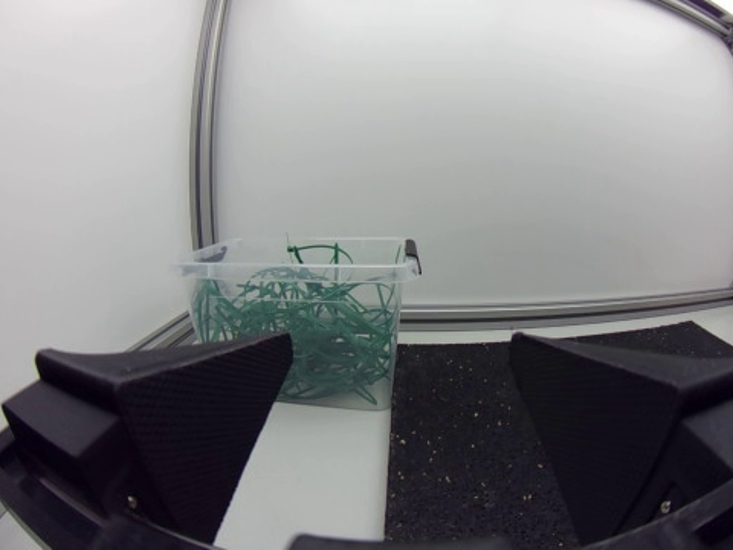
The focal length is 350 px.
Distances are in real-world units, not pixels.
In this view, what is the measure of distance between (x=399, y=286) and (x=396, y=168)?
1.087ft

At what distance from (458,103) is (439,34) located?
0.145 meters

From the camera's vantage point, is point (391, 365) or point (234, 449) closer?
point (234, 449)

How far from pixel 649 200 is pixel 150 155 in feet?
3.146

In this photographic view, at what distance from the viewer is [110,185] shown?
37.8cm

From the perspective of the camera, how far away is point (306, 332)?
0.356 meters

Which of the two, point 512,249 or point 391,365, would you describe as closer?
point 391,365

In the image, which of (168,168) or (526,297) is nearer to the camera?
(168,168)

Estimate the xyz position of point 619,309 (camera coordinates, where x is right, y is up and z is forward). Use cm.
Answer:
(50.5, -8.0, 56.2)

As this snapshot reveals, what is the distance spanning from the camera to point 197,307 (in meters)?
0.370

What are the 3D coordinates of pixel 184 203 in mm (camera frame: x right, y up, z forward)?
(-344, 125, 574)

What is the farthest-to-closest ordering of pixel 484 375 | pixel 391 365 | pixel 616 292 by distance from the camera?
pixel 616 292
pixel 484 375
pixel 391 365

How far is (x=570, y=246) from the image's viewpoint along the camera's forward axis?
1.926 ft

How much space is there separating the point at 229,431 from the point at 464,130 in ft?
1.984

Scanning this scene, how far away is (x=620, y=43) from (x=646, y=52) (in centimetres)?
8.0

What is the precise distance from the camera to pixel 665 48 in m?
0.439

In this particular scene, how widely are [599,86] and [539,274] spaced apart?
41.2 cm

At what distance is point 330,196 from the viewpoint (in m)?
0.613

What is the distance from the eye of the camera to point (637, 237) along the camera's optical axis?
565 mm

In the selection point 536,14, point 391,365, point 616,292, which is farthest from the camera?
point 616,292

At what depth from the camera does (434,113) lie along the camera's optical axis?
0.559 m

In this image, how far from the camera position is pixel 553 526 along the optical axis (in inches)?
7.08

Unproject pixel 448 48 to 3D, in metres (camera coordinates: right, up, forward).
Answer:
(0.143, 0.415, 0.524)
